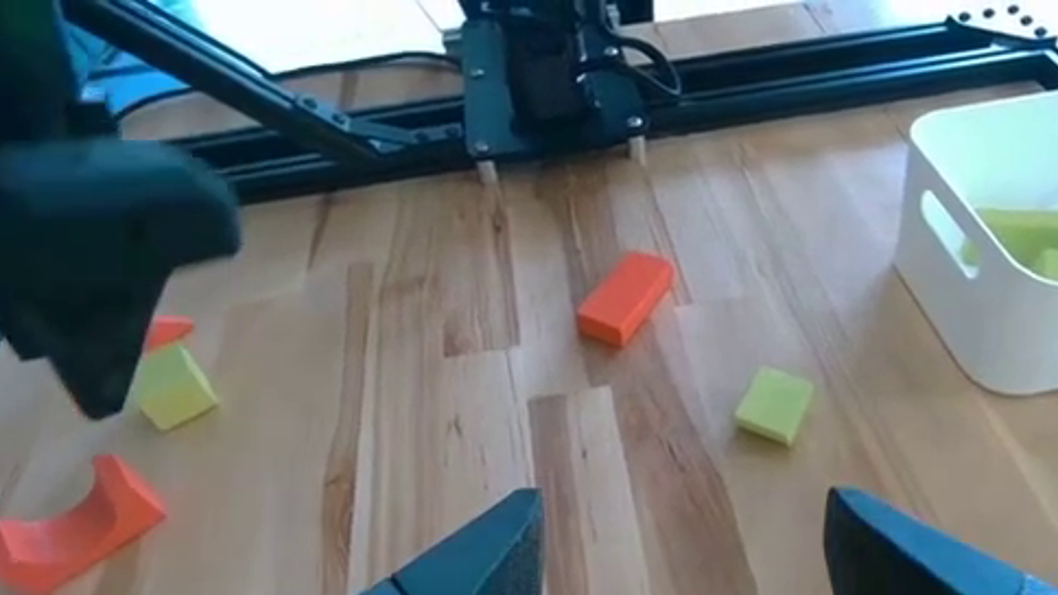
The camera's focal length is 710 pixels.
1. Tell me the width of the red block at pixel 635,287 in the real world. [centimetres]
3.2 cm
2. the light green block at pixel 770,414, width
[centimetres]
2.9 cm
